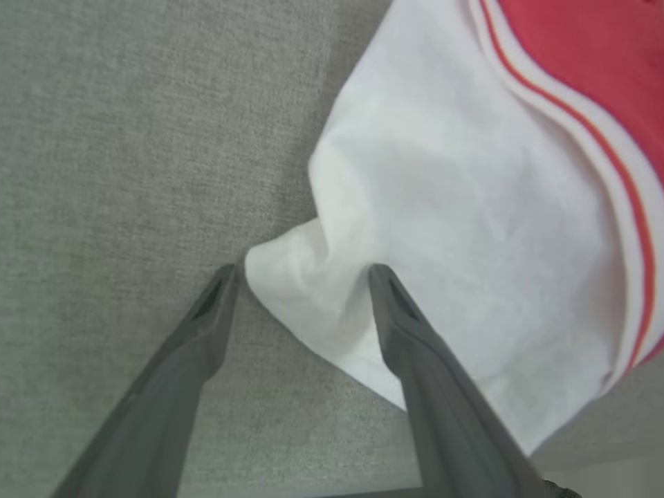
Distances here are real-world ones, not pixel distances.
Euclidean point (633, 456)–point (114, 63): 28.1 cm.
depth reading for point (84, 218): 8.0 cm.
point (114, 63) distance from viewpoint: 8.3 cm.
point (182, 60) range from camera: 9.0 cm.
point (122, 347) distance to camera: 8.5 cm.
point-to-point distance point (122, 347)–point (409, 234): 8.9 cm.
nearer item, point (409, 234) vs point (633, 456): Point (409, 234).
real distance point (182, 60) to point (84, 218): 5.1 cm.
